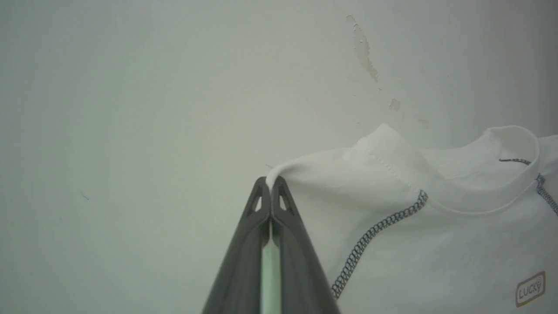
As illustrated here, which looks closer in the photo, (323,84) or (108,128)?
(108,128)

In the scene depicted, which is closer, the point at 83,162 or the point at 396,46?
the point at 83,162

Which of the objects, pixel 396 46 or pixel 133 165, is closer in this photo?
pixel 133 165

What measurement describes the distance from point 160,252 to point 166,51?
0.203 metres

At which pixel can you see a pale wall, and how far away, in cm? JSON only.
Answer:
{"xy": [130, 109], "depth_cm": 21.0}

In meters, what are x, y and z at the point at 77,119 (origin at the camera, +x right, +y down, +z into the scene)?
(-0.192, -0.030, 0.198)

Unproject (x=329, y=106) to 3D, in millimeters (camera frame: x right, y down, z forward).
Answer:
(64, -55, 264)

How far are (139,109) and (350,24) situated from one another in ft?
0.914

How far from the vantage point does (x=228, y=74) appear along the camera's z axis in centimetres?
23.8

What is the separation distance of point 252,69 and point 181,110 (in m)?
0.091

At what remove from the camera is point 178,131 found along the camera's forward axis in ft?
0.713

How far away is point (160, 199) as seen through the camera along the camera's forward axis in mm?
205

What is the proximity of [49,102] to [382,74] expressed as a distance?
1.234ft

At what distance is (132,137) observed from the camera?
0.208 m

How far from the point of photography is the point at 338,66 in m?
0.274

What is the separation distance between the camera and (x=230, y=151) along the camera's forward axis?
22.5 centimetres

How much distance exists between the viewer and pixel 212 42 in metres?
0.236

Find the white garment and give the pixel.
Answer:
[413,235]

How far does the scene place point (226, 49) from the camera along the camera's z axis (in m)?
0.240
